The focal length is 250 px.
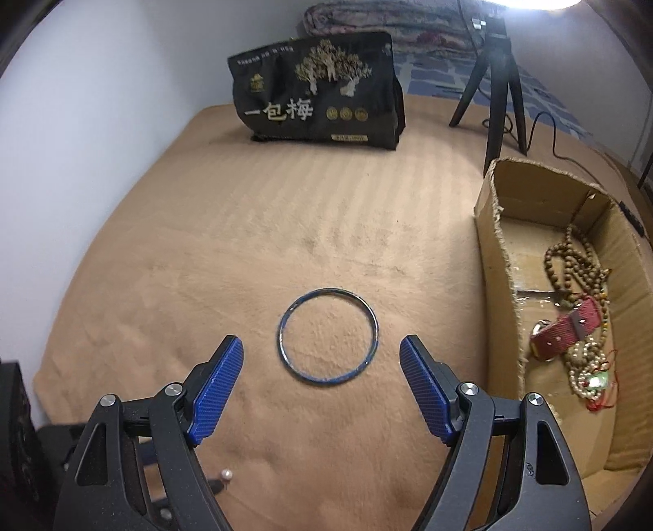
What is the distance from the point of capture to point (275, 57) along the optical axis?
0.23 m

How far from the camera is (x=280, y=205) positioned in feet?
0.82

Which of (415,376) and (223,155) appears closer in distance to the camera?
(415,376)

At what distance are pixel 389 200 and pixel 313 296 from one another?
0.388 ft

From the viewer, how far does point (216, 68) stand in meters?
0.46

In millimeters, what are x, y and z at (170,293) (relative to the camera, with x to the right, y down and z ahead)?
(-153, 22, 221)

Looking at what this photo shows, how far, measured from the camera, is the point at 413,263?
18.7 centimetres

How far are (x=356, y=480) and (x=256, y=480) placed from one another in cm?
6.8

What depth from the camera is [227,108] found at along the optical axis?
0.46 metres

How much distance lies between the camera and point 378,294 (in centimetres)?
17.9

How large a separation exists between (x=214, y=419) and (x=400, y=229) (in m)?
0.19

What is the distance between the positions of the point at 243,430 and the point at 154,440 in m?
0.12

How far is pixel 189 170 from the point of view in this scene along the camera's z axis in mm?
344

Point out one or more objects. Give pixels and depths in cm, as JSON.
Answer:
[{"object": "black bag", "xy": [316, 88], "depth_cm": 24.7}]

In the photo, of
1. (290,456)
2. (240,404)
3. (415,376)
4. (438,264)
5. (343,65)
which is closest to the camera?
(415,376)

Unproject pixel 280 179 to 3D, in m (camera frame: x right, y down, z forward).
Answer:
(-0.048, -0.106, 0.275)

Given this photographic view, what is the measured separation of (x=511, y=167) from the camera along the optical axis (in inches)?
5.71

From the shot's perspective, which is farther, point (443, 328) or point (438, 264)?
point (438, 264)
